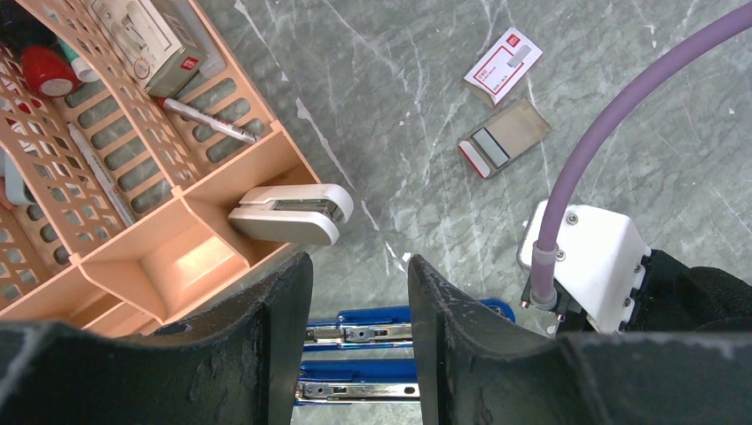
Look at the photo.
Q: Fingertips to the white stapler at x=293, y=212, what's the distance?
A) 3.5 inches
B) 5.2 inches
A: B
